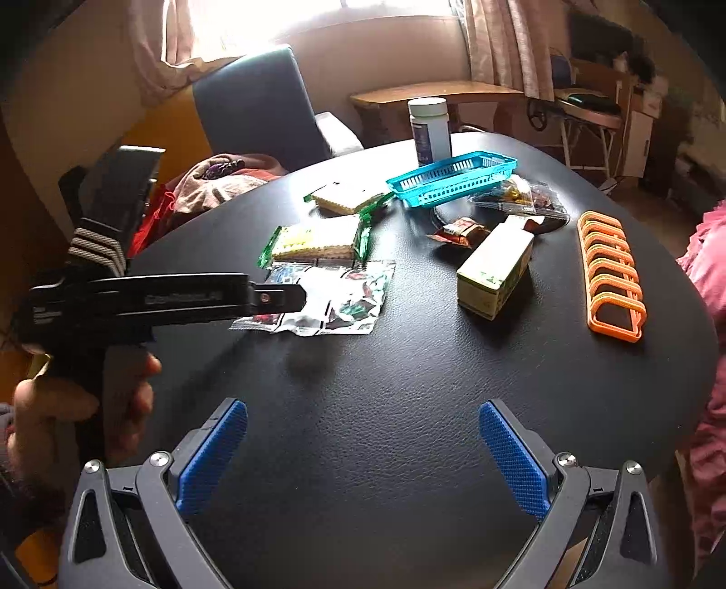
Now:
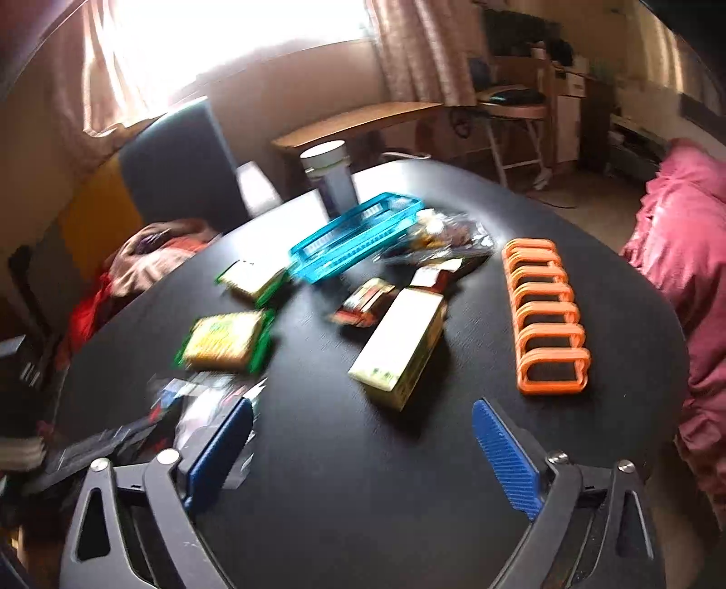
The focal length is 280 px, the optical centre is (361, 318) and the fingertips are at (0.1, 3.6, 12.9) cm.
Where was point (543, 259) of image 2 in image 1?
[611, 231]
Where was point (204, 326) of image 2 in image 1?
[297, 228]
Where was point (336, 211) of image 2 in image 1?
[430, 159]
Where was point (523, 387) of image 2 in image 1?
[592, 324]
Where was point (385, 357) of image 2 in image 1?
[489, 265]
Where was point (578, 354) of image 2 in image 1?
[638, 305]
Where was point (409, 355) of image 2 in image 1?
[509, 270]
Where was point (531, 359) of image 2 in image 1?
[602, 298]
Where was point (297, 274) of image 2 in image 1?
[391, 202]
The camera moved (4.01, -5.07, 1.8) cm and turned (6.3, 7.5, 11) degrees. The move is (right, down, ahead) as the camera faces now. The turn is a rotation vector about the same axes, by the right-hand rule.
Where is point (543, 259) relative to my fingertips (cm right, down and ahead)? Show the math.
In image 1: (611, 231)
Lens distortion: too large to triangulate
Estimated depth ≈ 18.5 cm
Right of the camera ≈ 14.5 cm
Down from the camera ≈ -4.7 cm
Offset = (right, down, depth) - fingertips = (14.5, -4.7, 18.5) - (0.1, 3.6, 12.9) = (14.4, -8.3, 5.6) cm
Between the fingers? no
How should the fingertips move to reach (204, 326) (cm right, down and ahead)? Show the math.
In image 1: (297, 228)
Lens distortion: too large to triangulate
Estimated depth ≈ 25.0 cm
Right of the camera ≈ -15.8 cm
Down from the camera ≈ 0.9 cm
Offset = (right, down, depth) - fingertips = (-15.8, 0.9, 25.0) - (0.1, 3.6, 12.9) = (-15.9, -2.7, 12.1) cm
Between the fingers? no
